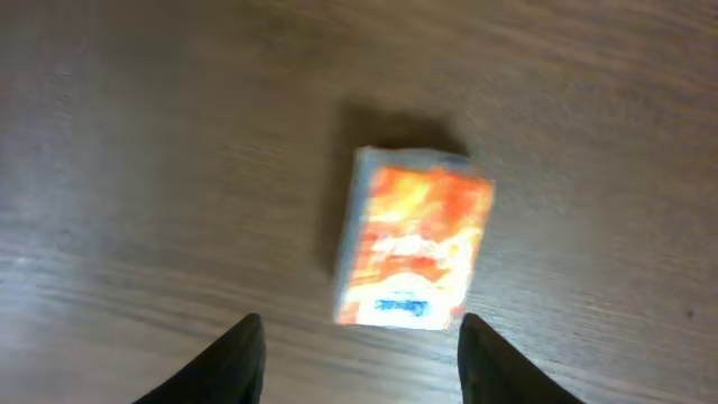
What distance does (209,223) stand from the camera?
17.0 centimetres

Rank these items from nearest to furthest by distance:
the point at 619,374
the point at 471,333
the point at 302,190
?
1. the point at 471,333
2. the point at 302,190
3. the point at 619,374

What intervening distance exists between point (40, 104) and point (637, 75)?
0.841 feet

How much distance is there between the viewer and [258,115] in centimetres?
15.6

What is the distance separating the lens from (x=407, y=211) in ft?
0.457

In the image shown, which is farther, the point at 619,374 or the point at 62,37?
the point at 619,374

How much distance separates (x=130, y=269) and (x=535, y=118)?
0.664 feet

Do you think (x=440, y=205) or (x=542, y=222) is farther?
(x=542, y=222)

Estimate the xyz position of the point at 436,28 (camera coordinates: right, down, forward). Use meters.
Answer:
(0.033, -0.071, 0.149)

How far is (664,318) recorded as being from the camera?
19.8cm

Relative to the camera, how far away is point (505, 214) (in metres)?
0.175

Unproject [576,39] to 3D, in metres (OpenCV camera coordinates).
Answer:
(0.093, -0.068, 0.153)

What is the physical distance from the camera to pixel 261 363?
9.6 cm

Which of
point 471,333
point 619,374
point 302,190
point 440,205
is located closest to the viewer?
point 471,333

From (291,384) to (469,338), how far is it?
0.489 feet

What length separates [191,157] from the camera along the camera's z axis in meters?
0.160

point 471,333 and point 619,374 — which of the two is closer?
point 471,333

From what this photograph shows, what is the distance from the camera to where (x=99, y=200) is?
0.164 meters

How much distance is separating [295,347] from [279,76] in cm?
13.5

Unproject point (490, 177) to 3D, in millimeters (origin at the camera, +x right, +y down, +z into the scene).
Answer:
(63, -11, 169)

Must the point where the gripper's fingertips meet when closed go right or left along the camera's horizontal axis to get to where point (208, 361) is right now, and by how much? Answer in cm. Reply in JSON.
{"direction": "left", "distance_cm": 2.8}

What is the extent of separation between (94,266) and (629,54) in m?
0.262

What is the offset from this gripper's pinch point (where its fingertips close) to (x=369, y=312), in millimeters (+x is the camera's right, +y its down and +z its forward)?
(6, 12, 57)

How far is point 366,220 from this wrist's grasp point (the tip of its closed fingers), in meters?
0.053

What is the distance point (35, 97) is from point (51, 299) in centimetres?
9.7

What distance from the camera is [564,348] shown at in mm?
201

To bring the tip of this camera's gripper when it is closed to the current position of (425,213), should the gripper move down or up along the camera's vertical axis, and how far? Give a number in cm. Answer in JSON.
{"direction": "up", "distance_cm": 3.0}
